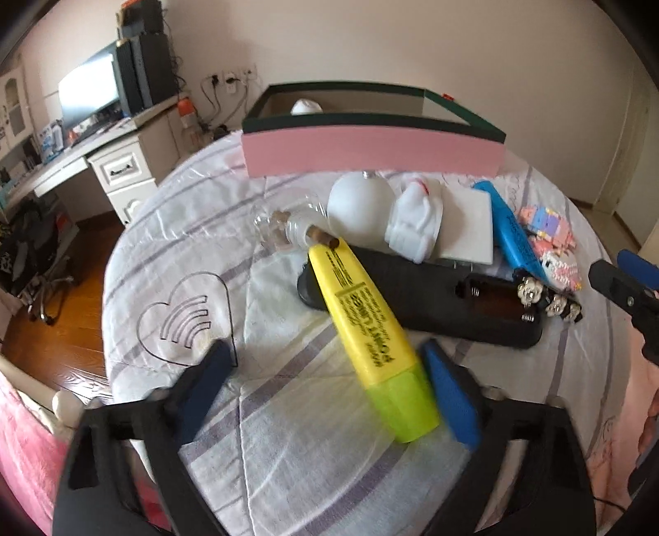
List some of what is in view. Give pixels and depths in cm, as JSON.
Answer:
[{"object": "white figurine", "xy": [416, 222], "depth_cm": 12.6}, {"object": "black remote", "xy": [433, 297], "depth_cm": 11.9}, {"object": "cork", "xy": [323, 237], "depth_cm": 12.3}, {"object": "pink box", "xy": [371, 152], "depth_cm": 21.4}, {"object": "white flat block", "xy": [470, 222], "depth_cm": 13.5}, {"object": "yellow highlighter", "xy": [367, 338], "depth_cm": 9.6}]

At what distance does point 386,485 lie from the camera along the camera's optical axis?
71 mm

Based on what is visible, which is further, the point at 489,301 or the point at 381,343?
the point at 489,301

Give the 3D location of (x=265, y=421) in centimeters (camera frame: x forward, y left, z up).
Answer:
(9.1, 2.4, -6.3)

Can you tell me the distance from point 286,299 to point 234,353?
3.9 cm

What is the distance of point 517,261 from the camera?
5.20 inches

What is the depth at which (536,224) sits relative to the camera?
14.0cm

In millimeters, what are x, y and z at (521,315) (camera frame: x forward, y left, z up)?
(109, -111, -25)

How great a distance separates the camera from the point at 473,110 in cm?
108.0

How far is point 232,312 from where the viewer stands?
0.414 ft

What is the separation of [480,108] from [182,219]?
5.433 feet

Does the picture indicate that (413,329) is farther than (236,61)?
No

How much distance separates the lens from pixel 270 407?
0.095 metres

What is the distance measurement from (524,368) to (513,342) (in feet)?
0.059

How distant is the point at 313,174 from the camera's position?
8.70 inches

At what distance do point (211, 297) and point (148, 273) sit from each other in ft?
0.195

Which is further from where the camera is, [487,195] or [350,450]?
[487,195]

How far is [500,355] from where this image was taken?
106 millimetres
